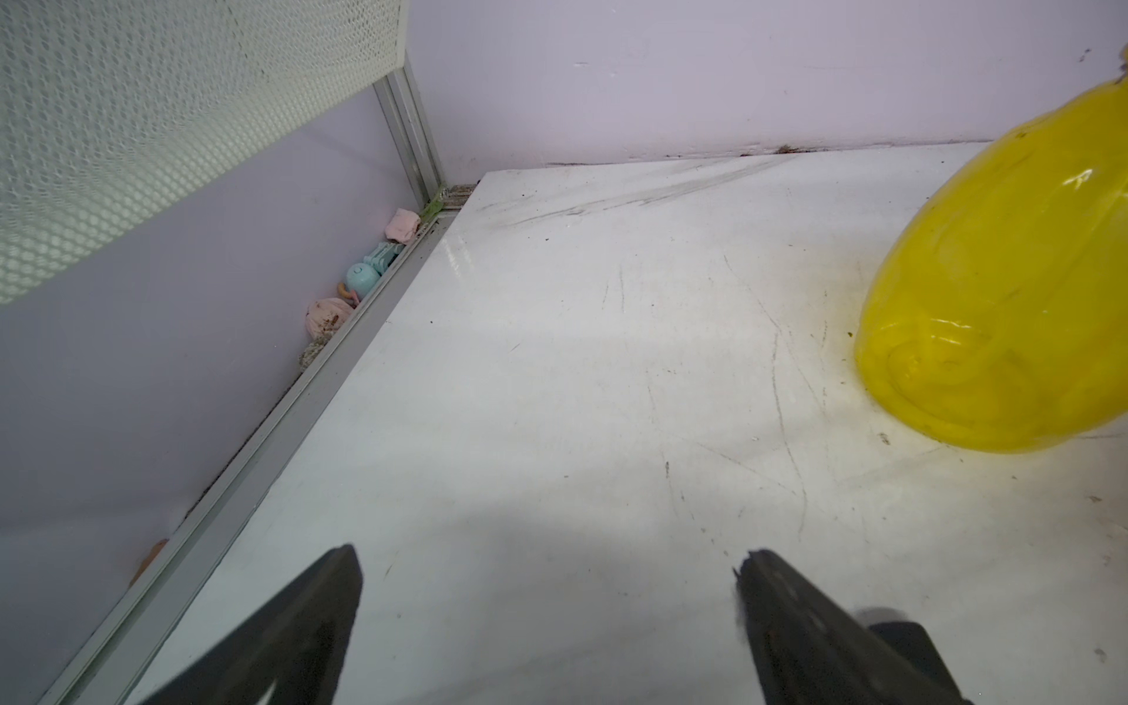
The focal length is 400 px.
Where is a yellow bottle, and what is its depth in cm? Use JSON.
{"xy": [1001, 293], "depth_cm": 13.2}
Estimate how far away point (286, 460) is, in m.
0.229
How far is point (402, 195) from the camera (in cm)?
43.4
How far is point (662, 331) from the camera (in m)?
0.238
